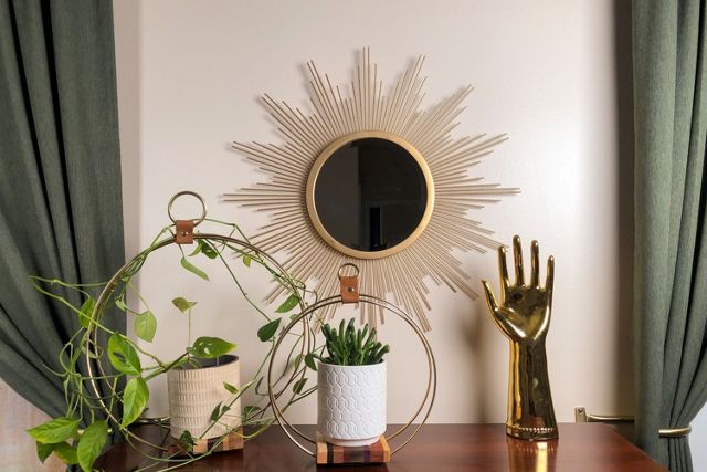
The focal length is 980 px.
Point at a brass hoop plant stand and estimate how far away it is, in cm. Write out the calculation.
Position in the image: (135, 269)
Edge pixels: (99, 404), (248, 242)
Size in pixels = √((248 − 99)² + (404 − 242)²) = 220 px
Physical size ≈ 37.7 cm
Depth = focal length × physical size / size in pixels = 980 × 37.7 / 220 = 167.9 cm
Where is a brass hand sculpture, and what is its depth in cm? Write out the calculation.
Position in the image: (526, 344)
Edge pixels: (517, 238), (533, 439)
Size in pixels = √((533 − 517)² + (439 − 238)²) = 202 px
Physical size ≈ 35.6 cm
Depth = focal length × physical size / size in pixels = 980 × 35.6 / 202 = 172.7 cm
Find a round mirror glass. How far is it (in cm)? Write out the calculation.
Position in the image: (371, 195)
Edge pixels: (325, 238), (415, 153)
Size in pixels = √((415 − 325)² + (238 − 153)²) = 124 px
Physical size ≈ 23.6 cm
Depth = focal length × physical size / size in pixels = 980 × 23.6 / 124 = 186.5 cm
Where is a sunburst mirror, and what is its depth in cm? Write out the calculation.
Position in the image: (372, 186)
Edge pixels: (264, 104), (494, 248)
Size in pixels = √((494 − 264)² + (248 − 104)²) = 271 px
Physical size ≈ 51.8 cm
Depth = focal length × physical size / size in pixels = 980 × 51.8 / 271 = 187.3 cm
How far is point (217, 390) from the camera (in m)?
1.648
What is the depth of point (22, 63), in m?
1.734
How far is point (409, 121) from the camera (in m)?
1.880
